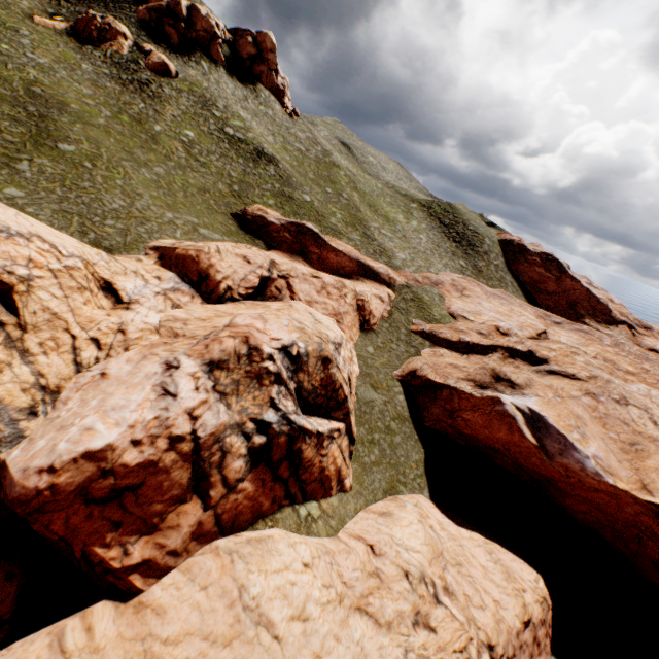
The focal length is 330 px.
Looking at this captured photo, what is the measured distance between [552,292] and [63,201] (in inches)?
2658

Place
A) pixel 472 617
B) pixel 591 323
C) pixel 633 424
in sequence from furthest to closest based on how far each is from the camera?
pixel 591 323
pixel 633 424
pixel 472 617

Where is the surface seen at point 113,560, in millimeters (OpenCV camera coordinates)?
(-7309, 7832, 11164)

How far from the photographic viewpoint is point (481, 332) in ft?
110

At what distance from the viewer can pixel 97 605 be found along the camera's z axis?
10758 mm

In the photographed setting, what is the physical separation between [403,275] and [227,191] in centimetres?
2128

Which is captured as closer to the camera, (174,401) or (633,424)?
(174,401)

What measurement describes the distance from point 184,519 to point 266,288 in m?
16.4

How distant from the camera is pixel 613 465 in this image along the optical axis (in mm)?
21391

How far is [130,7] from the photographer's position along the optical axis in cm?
4425

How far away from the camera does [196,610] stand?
11.0 m

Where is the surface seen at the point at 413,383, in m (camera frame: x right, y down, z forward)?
(6.80, 4.38, 26.69)

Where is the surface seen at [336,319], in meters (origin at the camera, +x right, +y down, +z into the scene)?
(0.54, -0.79, 26.62)

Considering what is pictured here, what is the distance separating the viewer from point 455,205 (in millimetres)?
64000

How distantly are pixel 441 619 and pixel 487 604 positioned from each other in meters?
3.11

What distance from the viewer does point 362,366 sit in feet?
87.2

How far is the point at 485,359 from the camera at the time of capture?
30.8 m

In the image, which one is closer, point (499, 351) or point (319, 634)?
point (319, 634)

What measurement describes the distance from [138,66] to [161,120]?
9.54 m

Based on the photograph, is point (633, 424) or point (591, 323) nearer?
point (633, 424)

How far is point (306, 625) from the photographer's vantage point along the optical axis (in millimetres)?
11938

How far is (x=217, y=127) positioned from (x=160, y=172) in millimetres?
14594

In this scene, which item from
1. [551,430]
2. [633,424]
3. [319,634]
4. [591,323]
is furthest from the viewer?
[591,323]
